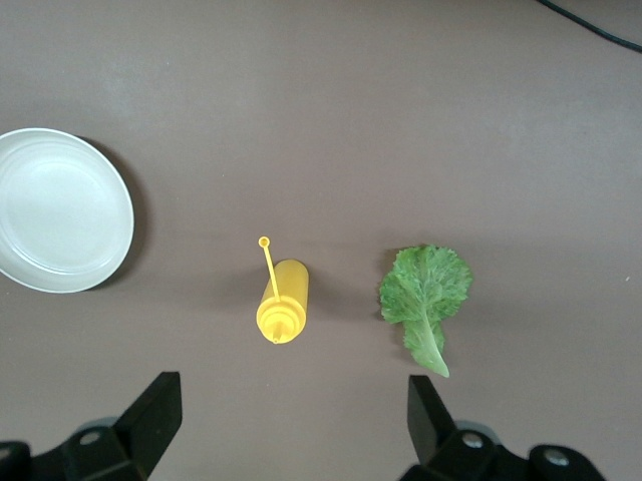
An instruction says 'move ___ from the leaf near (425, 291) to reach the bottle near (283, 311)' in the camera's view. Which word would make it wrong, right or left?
right
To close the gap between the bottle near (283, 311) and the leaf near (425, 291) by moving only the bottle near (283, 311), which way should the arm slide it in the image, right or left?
right
